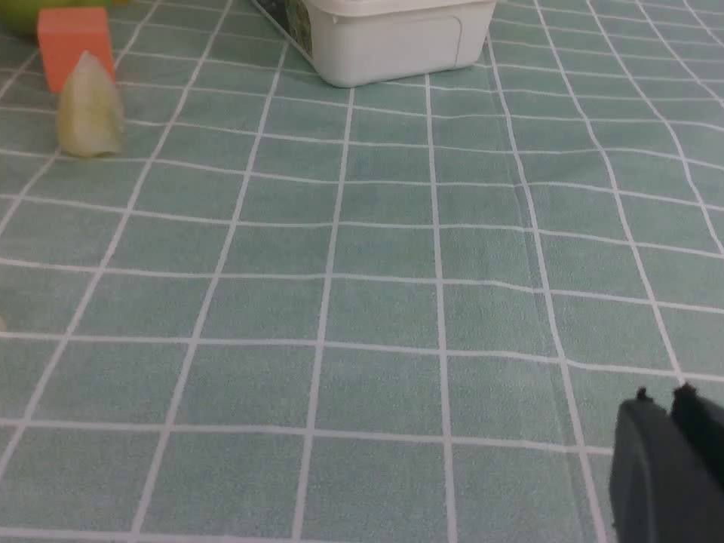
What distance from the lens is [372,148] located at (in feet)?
1.22

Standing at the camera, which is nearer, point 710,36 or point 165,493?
point 165,493

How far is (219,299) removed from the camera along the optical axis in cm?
28.0

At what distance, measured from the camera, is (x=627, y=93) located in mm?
440

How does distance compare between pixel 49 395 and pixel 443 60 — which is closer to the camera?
pixel 49 395

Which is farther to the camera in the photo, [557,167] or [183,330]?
[557,167]

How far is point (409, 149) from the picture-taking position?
37.5 centimetres

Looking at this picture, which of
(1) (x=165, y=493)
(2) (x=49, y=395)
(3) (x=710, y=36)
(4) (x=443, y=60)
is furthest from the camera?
(3) (x=710, y=36)

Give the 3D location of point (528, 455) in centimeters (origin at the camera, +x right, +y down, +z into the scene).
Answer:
(5.8, 6.4, 23.5)

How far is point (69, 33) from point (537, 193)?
0.852 ft

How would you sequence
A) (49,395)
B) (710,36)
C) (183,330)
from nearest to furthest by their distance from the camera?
(49,395) → (183,330) → (710,36)

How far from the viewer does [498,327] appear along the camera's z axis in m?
0.28

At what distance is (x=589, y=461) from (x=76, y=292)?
0.20 metres

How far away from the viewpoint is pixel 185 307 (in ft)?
0.91

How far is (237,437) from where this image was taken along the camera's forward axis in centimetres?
23.3

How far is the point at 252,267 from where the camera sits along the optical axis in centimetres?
29.6

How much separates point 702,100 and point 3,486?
1.436ft

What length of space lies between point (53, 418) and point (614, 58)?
1.377ft

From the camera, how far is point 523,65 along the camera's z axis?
1.502 feet

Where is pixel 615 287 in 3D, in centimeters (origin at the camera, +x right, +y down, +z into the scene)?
(11.3, 0.7, 30.1)

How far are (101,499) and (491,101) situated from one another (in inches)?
12.37

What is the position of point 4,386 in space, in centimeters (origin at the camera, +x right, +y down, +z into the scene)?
(-12.3, 4.0, 24.3)

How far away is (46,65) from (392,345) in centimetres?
25.5
